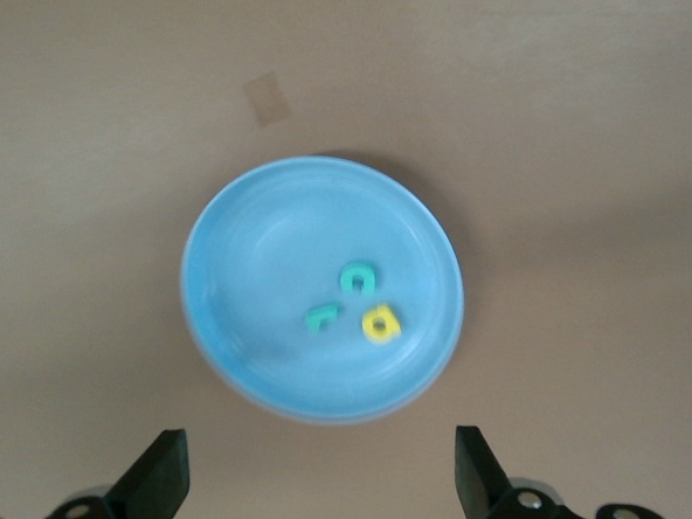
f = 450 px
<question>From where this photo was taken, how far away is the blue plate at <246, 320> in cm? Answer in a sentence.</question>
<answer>In camera coordinates, the blue plate at <246, 320> has a depth of 34.4 cm.</answer>
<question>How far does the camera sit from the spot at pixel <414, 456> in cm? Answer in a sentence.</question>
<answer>The distance from the camera to the spot at pixel <414, 456> is 37.6 cm.</answer>
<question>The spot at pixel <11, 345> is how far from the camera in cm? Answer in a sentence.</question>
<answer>The image puts the spot at pixel <11, 345> at a depth of 39.3 cm.</answer>
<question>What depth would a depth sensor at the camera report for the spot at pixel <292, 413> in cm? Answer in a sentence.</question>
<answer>The camera is separated from the spot at pixel <292, 413> by 34.9 cm.</answer>
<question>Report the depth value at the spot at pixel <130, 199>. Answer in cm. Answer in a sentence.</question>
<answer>In this image, the depth of the spot at pixel <130, 199> is roughly 33.4 cm.</answer>
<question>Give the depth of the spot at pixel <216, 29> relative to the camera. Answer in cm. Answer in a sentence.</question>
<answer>The spot at pixel <216, 29> lies at roughly 28.9 cm from the camera.</answer>
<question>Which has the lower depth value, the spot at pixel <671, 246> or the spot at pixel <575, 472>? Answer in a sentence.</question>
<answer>Of the spot at pixel <671, 246> and the spot at pixel <575, 472>, the one in front from the camera's view is the spot at pixel <671, 246>.</answer>
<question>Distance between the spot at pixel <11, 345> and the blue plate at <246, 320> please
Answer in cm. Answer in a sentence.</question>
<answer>The estimated distance from the blue plate at <246, 320> to the spot at pixel <11, 345> is 22.3 cm.</answer>
